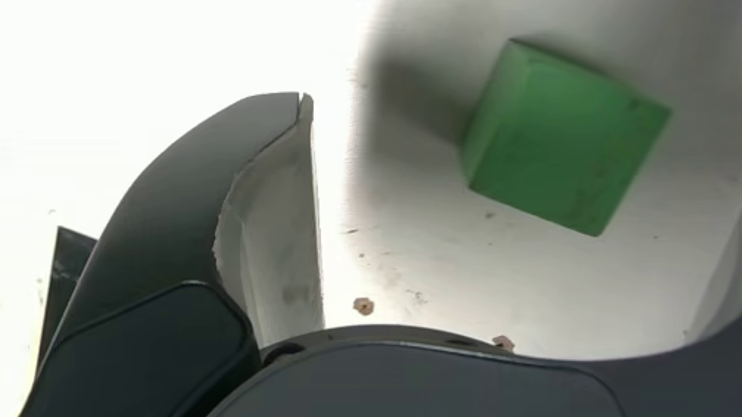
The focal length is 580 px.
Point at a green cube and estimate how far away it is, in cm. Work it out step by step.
Pixel: (561, 137)
Endpoints: (528, 212), (591, 71)
Size in pixels = √((591 - 528)² + (212 - 71)²) = 154 px
Actual size ≈ 4.1 cm
Depth = focal length · actual size / size in pixels = 580 · 4.1 / 154 = 15.4 cm
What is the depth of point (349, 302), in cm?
22.6
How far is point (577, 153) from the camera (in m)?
0.154
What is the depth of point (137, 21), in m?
0.205
